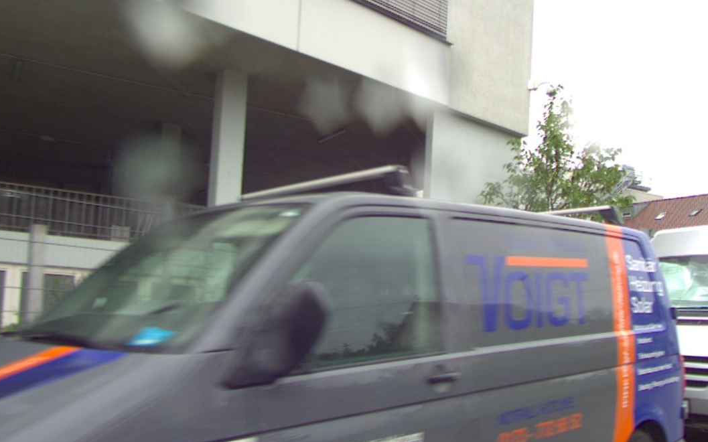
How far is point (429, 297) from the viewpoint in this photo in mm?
2850

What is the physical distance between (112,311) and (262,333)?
2.90 ft

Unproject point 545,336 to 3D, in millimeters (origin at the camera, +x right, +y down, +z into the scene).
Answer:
(917, 537, 3215)

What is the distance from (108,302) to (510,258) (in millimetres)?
2030

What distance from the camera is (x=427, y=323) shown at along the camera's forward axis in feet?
9.39

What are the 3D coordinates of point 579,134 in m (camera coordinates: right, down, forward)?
(4.65, -1.69, 14.24)

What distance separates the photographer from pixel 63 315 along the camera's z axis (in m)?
3.12

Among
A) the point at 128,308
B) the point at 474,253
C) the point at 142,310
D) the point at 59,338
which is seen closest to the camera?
the point at 59,338

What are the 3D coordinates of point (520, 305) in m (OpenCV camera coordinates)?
(0.79, 0.39, 3.19)

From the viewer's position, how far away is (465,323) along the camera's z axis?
113 inches

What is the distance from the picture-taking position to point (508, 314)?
10.2 ft

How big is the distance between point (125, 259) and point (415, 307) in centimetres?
155

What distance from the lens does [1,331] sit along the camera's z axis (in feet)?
9.17

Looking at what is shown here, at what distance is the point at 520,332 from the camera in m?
3.16

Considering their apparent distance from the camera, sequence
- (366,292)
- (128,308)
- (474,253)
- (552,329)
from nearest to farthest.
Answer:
(128,308) < (474,253) < (552,329) < (366,292)

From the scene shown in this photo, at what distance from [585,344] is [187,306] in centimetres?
222

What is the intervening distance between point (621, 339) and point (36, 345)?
3013mm

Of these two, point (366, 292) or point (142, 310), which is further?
point (366, 292)

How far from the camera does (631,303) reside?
3.99 metres

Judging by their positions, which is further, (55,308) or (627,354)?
(627,354)

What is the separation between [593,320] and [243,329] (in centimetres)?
200

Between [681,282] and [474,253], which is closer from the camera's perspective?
[474,253]

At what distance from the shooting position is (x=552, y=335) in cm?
333
